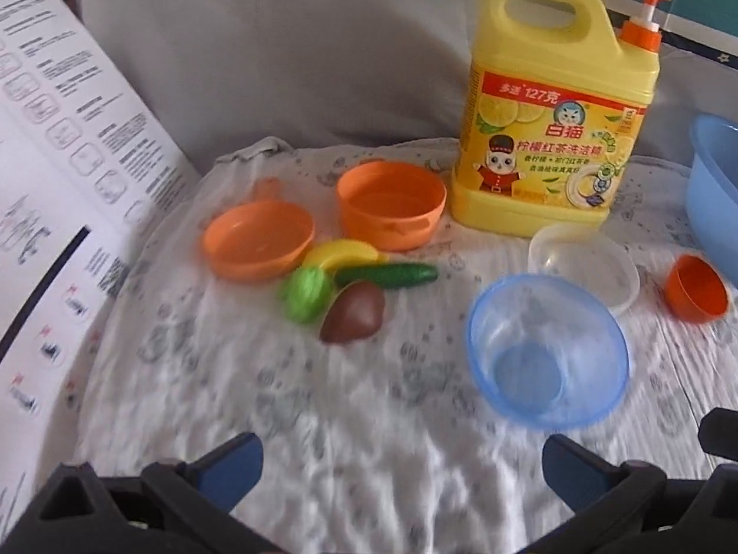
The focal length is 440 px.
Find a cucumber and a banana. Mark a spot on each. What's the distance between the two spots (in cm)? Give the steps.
Cucumber: at (388, 275), depth: about 32.0 cm
Banana: at (340, 254), depth: about 32.1 cm
Difference in the image plane: about 3.9 cm
Depth difference = 32.1 - 32.0 = 0.1 cm
Distance = sqrt(difference in the image plane^2 + depth difference^2) = sqrt(3.9^2 + 0.1^2) = 3.9 cm
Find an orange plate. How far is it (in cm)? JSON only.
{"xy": [259, 239], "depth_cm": 34.9}
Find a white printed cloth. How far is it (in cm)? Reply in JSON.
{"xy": [372, 424], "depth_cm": 25.8}
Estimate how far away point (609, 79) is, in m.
0.259
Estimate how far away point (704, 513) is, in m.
0.064
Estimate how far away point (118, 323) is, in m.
0.301
